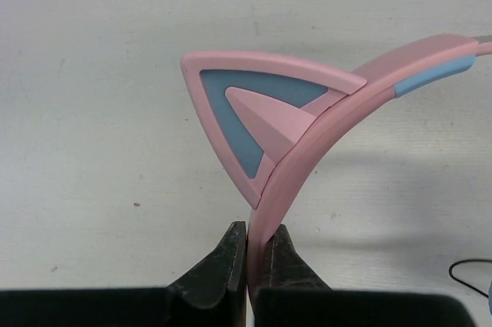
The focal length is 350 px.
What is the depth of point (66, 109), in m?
0.359
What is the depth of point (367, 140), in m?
0.328
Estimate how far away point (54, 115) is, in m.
0.361
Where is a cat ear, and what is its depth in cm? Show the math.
Pixel: (257, 101)
Edge pixels: (204, 51), (301, 136)
Span in the image = sqrt((301 - 204)**2 + (136 - 51)**2) = 129 px
Real span ~ 3.8 cm
Depth = focal length * real span / span in the image = 350 * 3.8 / 129 = 10.3 cm
